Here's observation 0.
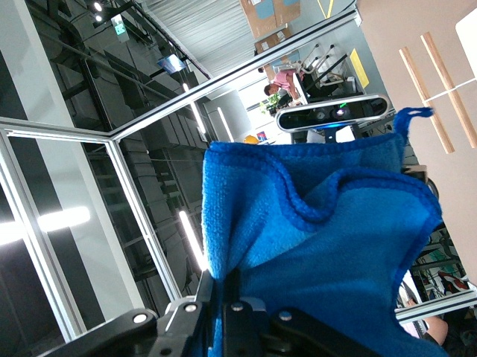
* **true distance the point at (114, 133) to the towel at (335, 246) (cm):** 128.8
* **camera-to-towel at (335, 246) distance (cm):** 14.8
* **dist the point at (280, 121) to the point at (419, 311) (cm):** 137.3
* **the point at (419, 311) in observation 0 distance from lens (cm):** 126.0
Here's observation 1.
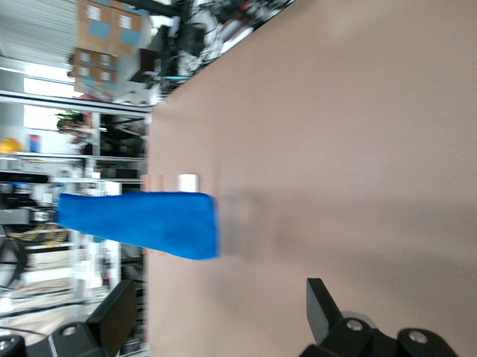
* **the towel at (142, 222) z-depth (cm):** 56.6
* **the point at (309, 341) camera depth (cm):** 47.6
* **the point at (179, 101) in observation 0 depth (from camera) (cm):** 118.9
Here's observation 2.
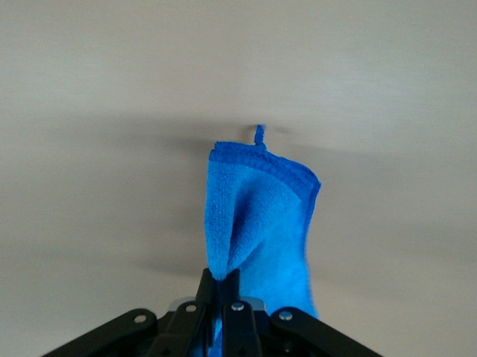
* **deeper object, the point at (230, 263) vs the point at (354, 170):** point at (354, 170)
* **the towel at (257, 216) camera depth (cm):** 15.0
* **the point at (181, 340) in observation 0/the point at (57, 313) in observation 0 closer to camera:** point at (181, 340) in observation 0
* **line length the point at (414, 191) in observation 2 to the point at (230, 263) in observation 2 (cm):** 22.8
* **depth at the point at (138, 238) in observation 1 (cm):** 56.1
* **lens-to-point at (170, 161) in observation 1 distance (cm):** 110.1
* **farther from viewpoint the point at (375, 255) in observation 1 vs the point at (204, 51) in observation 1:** point at (204, 51) in observation 1
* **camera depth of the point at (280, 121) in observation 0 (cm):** 30.6
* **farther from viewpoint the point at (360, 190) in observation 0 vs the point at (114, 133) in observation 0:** point at (114, 133) in observation 0
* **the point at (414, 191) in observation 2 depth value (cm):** 28.4
